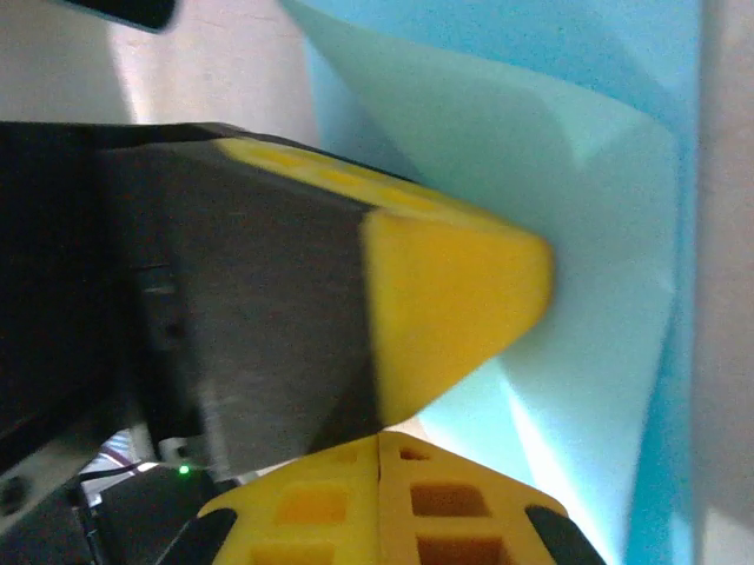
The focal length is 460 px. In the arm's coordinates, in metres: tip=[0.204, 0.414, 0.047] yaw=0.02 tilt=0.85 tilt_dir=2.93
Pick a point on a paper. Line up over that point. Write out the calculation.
Paper: pixel (567, 161)
Spot straight below the gripper: (480, 399)
Offset right in the image ~ 0.018 m
Offset up in the image ~ 0.057 m
Image right, in the arm's axes = (cos(yaw), sin(yaw)) = (cos(0.02), sin(0.02)) = (1.000, 0.020)
Image up, in the arm's axes = (-sin(yaw), cos(yaw)) = (-0.020, 1.000)
Move = offset right * image right + offset up * image up = 0.018 * (1.000, 0.020) + 0.057 * (-0.020, 1.000) = (0.017, 0.057) m
Target = tip + move = (0.204, 0.414) + (0.017, 0.057) = (0.221, 0.471) m
Distance to move = sqrt(0.017**2 + 0.057**2) = 0.059 m
Lined up to begin with (within 0.02 m)? 0.059 >= 0.02, so no
